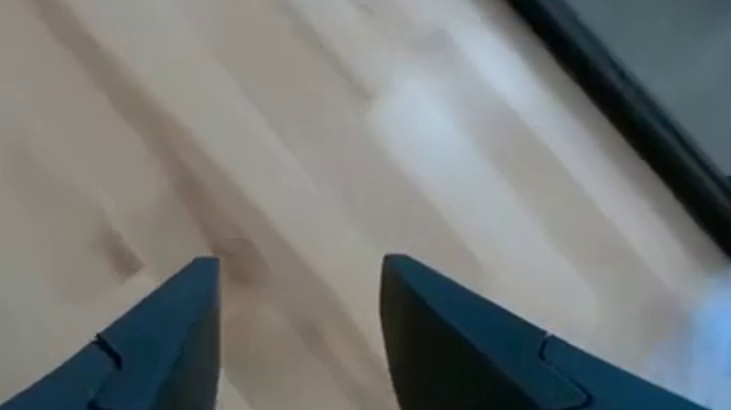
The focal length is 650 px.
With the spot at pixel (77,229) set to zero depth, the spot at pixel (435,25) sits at one hundred thirty-one millimetres.
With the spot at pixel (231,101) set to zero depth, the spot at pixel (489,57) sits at eighty-nine millimetres.
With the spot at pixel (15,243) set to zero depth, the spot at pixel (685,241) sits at one hundred sixty-nine millimetres.
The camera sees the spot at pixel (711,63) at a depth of two thousand ninety-nine millimetres.
